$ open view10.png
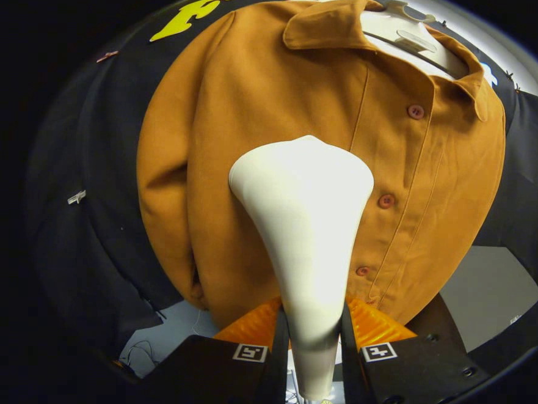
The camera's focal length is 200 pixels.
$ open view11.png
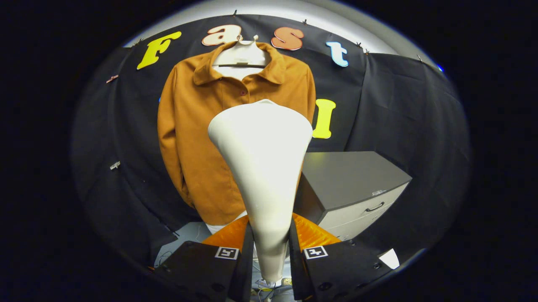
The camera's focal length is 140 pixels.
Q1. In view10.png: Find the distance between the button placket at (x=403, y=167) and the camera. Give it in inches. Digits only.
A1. 5.7

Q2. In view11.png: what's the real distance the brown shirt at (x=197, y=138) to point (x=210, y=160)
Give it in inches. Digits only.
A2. 3.0

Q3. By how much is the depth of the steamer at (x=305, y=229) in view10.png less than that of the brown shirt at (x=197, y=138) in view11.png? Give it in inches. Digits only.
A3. 7.7

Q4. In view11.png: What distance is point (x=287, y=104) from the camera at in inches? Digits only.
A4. 13.1

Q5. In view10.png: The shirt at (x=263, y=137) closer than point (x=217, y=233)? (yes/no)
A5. Yes.

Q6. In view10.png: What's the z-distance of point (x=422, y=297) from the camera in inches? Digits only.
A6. 7.8

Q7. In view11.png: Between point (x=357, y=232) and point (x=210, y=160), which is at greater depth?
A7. point (x=357, y=232)

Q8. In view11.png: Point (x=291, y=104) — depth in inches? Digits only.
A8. 13.2

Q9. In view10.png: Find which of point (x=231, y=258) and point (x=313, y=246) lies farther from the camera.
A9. point (x=231, y=258)

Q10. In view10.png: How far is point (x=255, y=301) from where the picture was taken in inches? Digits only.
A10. 8.1

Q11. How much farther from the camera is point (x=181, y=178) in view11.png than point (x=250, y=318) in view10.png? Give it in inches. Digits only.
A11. 10.1

